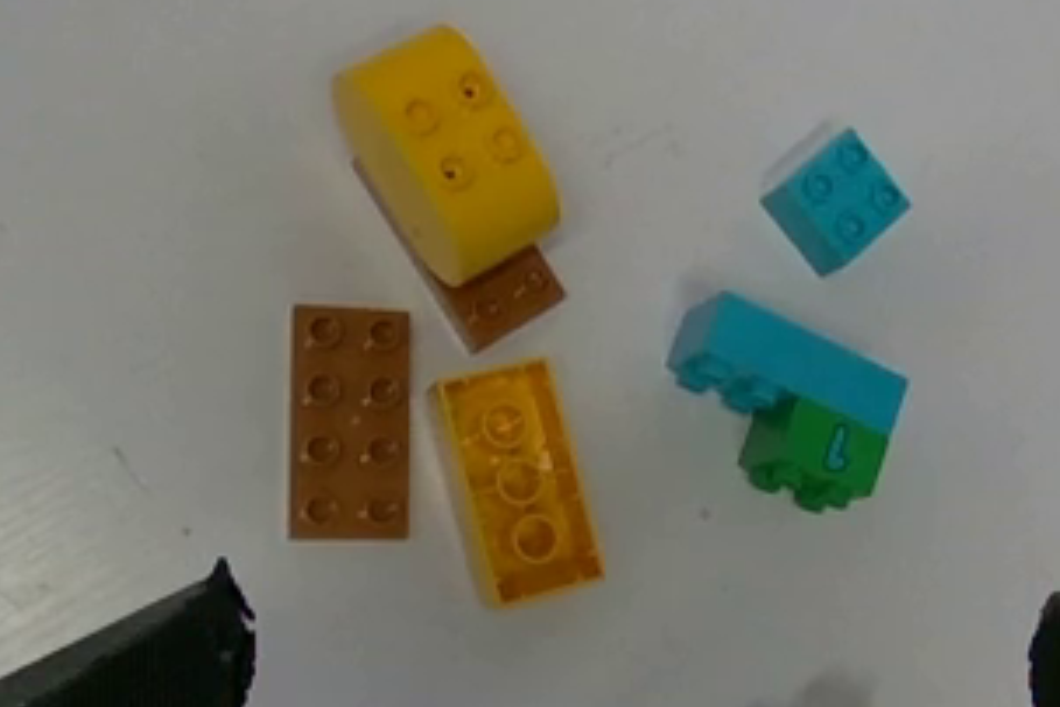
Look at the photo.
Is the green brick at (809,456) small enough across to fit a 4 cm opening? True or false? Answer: True.
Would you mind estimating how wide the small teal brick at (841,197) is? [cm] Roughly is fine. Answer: About 4 cm.
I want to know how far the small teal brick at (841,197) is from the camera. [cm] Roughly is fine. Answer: About 42 cm.
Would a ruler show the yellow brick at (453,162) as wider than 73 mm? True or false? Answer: False.
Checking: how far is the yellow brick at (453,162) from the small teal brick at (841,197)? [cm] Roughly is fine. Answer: About 13 cm.
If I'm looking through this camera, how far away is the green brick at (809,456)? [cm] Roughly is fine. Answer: About 39 cm.
